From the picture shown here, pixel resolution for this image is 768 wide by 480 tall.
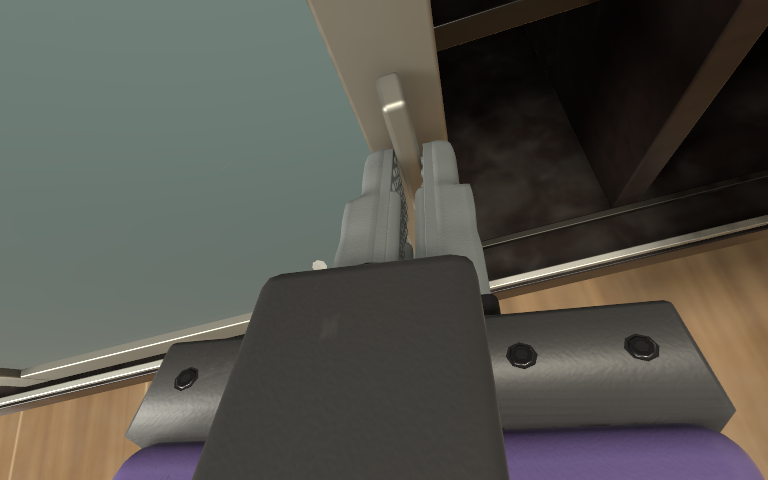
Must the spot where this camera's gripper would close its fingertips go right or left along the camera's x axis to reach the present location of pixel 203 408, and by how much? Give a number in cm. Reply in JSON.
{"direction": "left", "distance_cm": 4.3}

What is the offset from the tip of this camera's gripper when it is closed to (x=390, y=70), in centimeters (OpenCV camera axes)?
(-1.0, -2.7, -3.3)

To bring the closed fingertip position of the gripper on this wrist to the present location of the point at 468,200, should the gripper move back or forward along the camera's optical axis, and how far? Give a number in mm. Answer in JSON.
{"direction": "back", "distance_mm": 41}

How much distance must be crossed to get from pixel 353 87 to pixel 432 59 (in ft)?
0.082

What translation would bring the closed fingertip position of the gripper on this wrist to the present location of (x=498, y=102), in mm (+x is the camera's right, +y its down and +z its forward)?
(97, -106, 233)

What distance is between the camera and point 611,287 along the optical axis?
15.61 inches

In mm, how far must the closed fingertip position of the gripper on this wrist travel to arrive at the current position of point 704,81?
161

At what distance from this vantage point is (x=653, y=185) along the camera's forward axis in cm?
32.7

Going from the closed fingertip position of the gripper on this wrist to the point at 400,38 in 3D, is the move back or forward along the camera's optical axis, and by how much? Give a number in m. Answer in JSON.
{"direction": "back", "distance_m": 0.043}

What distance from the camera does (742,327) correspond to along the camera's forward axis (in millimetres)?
361

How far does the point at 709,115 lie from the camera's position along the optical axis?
0.339 metres

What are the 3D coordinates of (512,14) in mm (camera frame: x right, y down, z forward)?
(66, -116, 211)

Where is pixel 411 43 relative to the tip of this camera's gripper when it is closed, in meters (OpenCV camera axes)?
(-0.004, -0.031, -0.040)

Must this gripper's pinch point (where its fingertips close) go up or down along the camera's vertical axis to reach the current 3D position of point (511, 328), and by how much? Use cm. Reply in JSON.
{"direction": "down", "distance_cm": 3.9}

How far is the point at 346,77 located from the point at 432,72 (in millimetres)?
27

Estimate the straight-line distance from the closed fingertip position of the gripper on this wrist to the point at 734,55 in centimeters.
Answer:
16.4

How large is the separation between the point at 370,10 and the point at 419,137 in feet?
0.183

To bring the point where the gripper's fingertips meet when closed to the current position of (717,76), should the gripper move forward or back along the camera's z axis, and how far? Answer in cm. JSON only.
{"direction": "forward", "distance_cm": 4.3}

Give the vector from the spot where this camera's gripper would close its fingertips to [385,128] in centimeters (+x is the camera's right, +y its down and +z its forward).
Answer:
(-1.1, -1.6, -1.0)

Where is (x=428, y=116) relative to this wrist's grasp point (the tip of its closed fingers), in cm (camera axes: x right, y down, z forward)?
(0.4, -2.0, -1.2)
